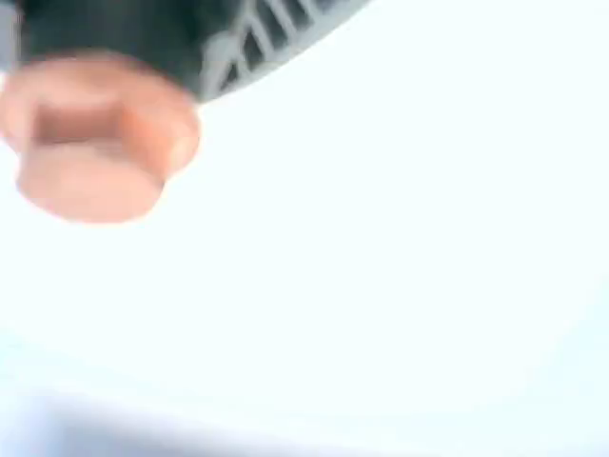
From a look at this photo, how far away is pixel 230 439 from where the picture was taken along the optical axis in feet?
0.588

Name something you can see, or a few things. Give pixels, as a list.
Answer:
- dark sleeve (105, 23)
- orange bolt (100, 143)
